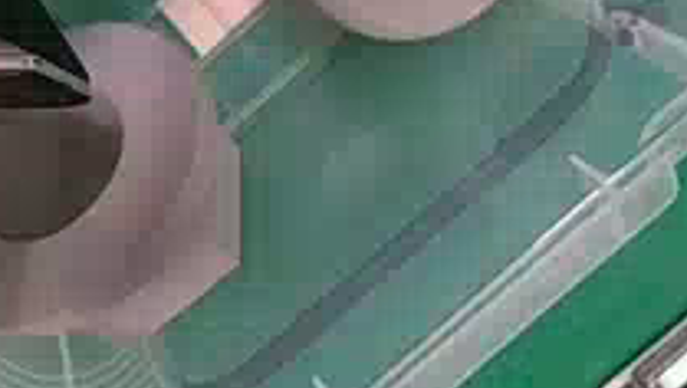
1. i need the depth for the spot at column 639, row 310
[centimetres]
45.3 cm
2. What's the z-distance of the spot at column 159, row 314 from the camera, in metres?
0.209 m
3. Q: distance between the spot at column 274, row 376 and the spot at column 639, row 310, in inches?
12.9 in
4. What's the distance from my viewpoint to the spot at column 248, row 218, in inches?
10.0 in
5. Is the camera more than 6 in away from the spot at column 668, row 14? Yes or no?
yes
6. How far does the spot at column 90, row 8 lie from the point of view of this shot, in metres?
0.247 m
